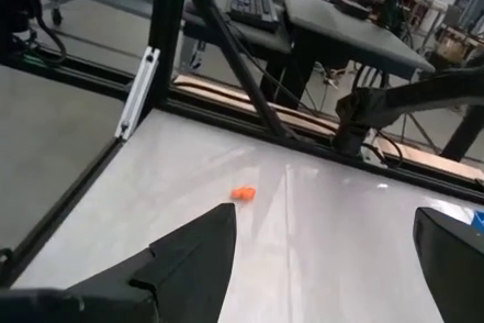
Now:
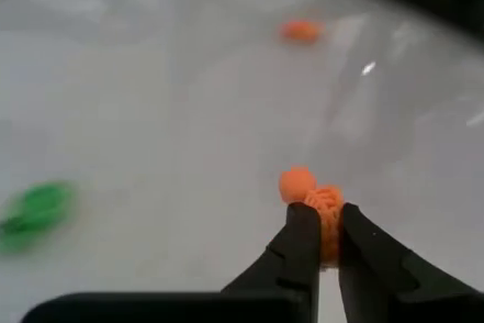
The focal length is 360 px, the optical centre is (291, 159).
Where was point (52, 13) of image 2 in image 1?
[76, 235]
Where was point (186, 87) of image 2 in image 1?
hidden
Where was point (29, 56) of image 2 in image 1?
[74, 269]
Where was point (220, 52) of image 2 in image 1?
hidden
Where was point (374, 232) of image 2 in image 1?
on the gripper
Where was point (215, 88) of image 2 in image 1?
hidden
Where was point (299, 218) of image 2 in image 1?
on the gripper
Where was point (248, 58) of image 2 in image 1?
hidden
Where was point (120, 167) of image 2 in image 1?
out of view
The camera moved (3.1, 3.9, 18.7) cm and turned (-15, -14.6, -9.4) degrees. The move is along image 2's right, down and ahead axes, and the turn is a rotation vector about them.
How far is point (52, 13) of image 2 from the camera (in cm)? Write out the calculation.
In image 1: (76, 235)
Lens distortion: small
Corrected for the turn = (76, 235) rotated by (15, 14.6, 9.4) degrees = (186, 112)
Shift in x = 186 − 52 = 134 px
Pixels from centre = 186 − 291 = -105 px
Depth = (focal length × move right − pixels from centre × move ahead) ÷ shift = (360 × 3.1 − (-105) × 18.7) ÷ 134 = (1116 − (-1963.5)) ÷ 134 = 3079.5 ÷ 134 = 23.0 cm
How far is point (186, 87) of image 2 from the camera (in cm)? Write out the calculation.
In image 1: hidden, so can't triangulate
Depth by eye ≈ 22.9 cm
